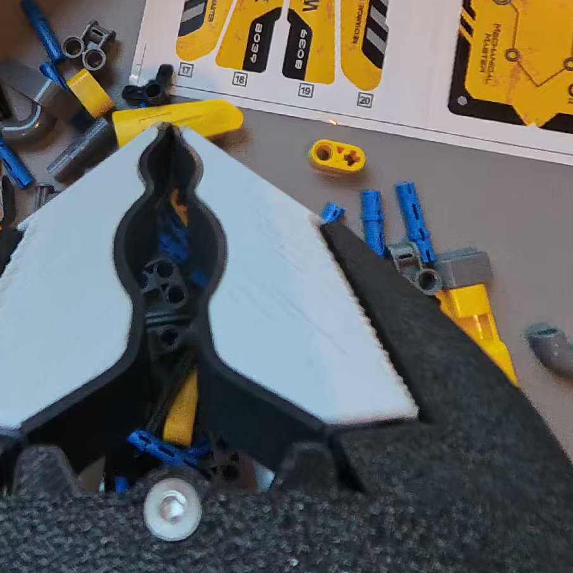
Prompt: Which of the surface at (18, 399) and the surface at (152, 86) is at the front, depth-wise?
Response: Looks like the surface at (18, 399).

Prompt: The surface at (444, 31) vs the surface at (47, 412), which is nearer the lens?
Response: That would be the surface at (47, 412).

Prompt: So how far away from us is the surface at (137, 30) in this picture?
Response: Around 14.7 centimetres.

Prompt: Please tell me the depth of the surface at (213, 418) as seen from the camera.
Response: The surface at (213, 418) sits about 8.2 centimetres away.

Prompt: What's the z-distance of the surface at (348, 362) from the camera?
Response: Approximately 7.8 centimetres.

